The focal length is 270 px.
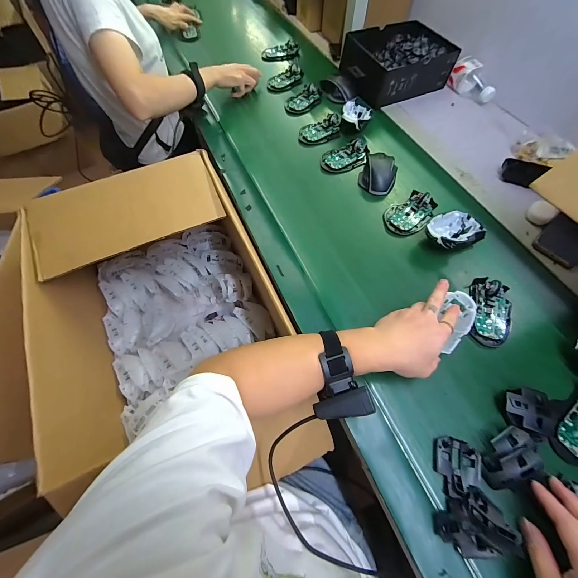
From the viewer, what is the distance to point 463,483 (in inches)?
13.32

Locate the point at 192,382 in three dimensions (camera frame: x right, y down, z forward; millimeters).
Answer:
(-102, 99, 290)

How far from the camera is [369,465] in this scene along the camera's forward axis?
356 mm

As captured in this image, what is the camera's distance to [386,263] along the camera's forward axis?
1.619ft

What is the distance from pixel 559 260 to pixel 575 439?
289 millimetres

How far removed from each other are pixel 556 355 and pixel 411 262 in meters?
0.251

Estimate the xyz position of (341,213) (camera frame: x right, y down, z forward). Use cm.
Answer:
(10.5, -15.2, 55.0)

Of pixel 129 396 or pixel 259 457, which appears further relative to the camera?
pixel 129 396

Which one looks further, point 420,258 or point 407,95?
point 407,95

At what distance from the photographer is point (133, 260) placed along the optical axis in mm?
716

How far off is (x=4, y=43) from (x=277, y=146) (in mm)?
2042

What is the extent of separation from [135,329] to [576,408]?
0.789 m

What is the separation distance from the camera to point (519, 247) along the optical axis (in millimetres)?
503

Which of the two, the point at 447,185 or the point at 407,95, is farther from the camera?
the point at 407,95

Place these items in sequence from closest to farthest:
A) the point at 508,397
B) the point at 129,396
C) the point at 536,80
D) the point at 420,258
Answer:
the point at 508,397, the point at 420,258, the point at 129,396, the point at 536,80

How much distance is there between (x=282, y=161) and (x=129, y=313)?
0.501 metres

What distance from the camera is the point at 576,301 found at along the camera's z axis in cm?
45.2

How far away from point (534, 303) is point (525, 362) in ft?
0.349

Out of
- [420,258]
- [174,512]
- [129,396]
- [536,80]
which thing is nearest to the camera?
[174,512]

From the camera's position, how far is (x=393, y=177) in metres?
0.568

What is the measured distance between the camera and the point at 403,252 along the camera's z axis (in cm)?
50.8

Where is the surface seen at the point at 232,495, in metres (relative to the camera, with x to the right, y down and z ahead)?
(-0.045, 0.164, 0.219)

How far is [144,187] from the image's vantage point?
1.868 feet
